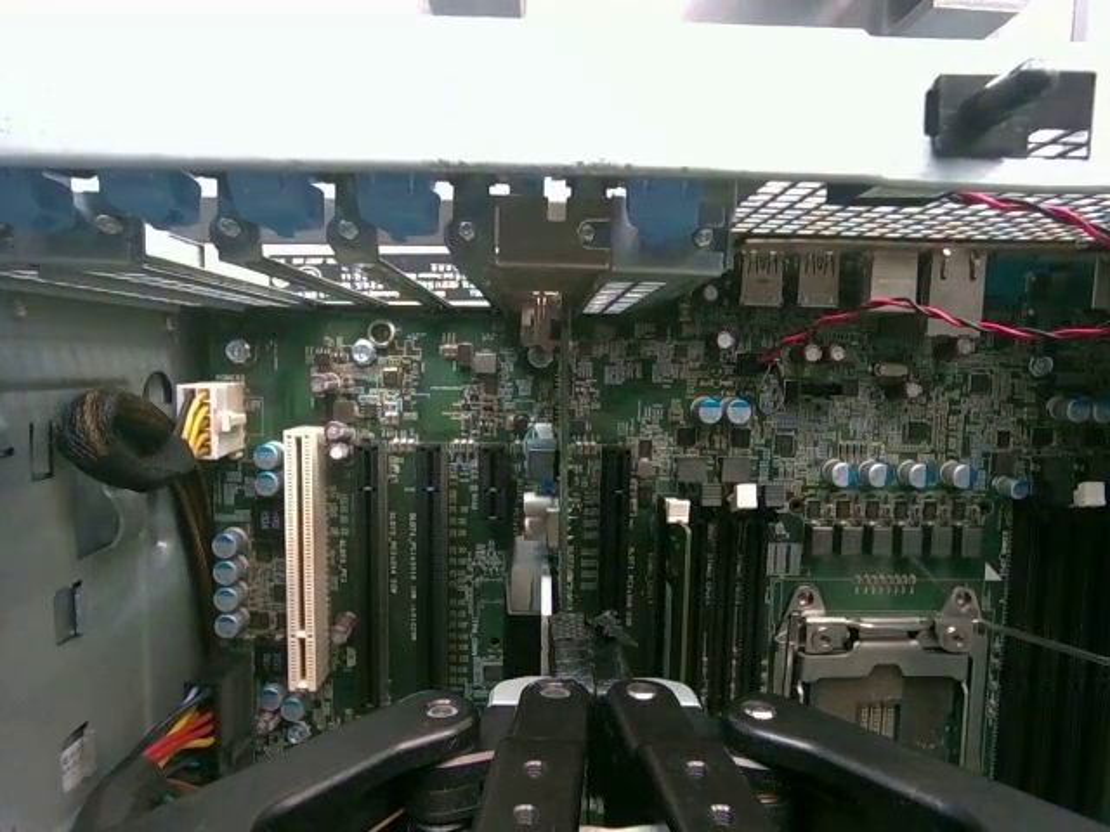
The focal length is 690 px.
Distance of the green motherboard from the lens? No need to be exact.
8 inches

